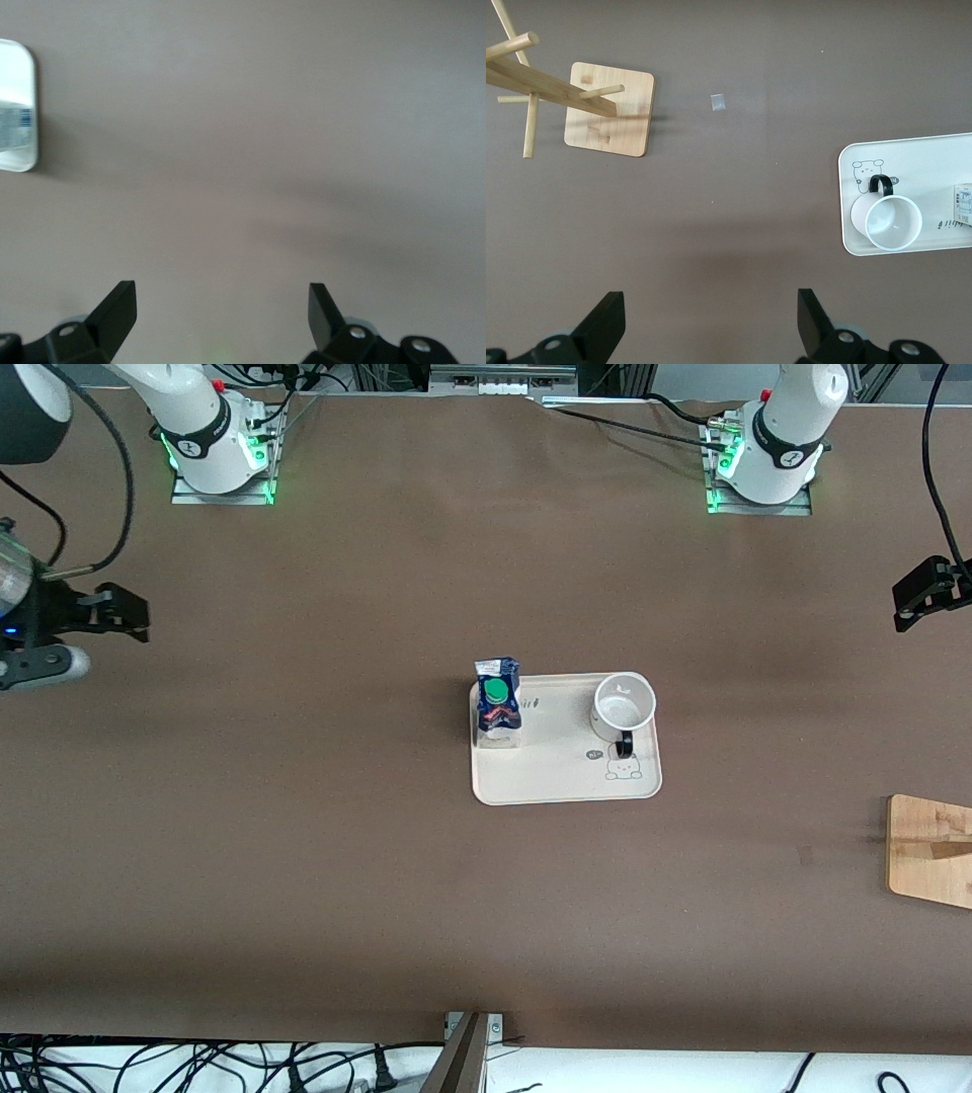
Query: Compare the tray at (18,107) with the spot at pixel (414,308): which one is closer to the camera?
Result: Going with the tray at (18,107).
Query: distance camera the spot at pixel (379,162)
Result: Approximately 50.5 cm.
Query: distance from camera to the spot at pixel (293,120)?
Result: 49.4 cm, roughly.
Query: Range to the spot at pixel (413,71)?
Result: Close to 46.4 cm.
Query: Out of the spot at pixel (424,41) and the spot at pixel (38,226), which is closer in?
Result: the spot at pixel (424,41)
Query: Find the distance between the spot at pixel (456,71) and the camera.
Result: It's 46.1 cm away.
